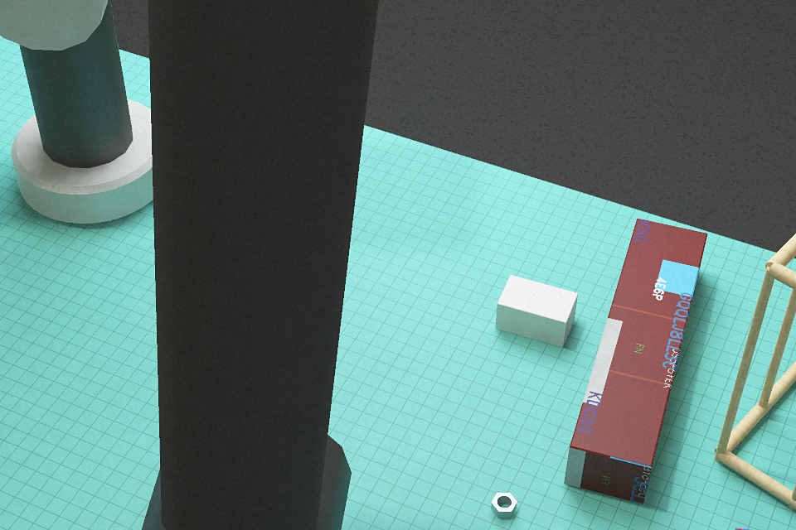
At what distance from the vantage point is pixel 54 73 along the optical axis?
89.9cm

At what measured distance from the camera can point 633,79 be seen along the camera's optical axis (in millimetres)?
2127

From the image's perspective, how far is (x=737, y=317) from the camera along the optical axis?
0.909 meters

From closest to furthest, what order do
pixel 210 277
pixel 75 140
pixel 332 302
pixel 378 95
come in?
pixel 210 277 < pixel 332 302 < pixel 75 140 < pixel 378 95

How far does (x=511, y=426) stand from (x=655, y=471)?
0.294ft

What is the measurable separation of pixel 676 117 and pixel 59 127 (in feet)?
4.281

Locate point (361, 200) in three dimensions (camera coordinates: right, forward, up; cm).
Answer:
(-2.6, 98.6, 4.5)

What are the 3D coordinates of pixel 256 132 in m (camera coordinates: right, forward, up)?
(-0.044, 0.429, 0.041)

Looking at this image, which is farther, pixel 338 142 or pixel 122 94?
pixel 122 94

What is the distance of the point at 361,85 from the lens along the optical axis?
446mm

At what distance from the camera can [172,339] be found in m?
0.518

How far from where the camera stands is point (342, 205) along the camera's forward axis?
1.564ft

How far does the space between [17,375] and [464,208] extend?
324 mm

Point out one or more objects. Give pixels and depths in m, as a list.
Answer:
- nut (506, 499): 0.803 m
- block (536, 310): 0.879 m

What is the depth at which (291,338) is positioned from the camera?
505mm

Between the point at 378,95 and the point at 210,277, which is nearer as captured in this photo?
the point at 210,277

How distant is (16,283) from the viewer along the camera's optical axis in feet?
3.041

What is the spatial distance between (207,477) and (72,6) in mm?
391
